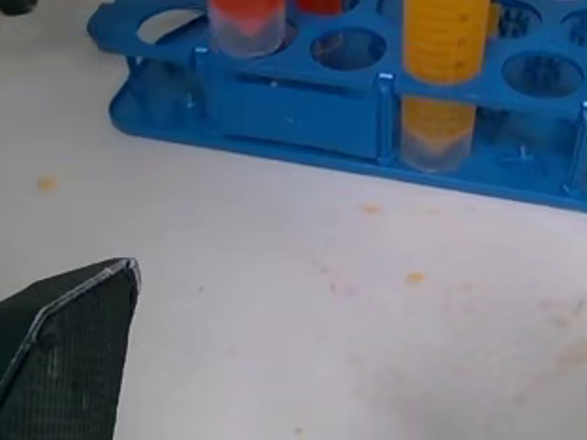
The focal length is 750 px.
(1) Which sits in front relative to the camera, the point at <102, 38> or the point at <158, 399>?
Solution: the point at <158, 399>
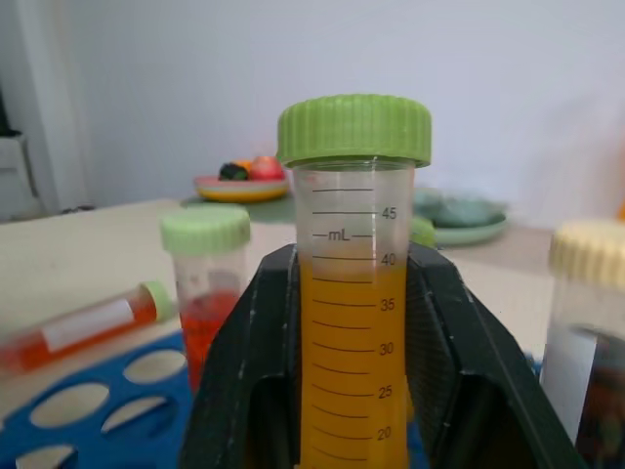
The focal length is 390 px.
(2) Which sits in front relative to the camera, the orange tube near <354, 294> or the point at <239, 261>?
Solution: the orange tube near <354, 294>
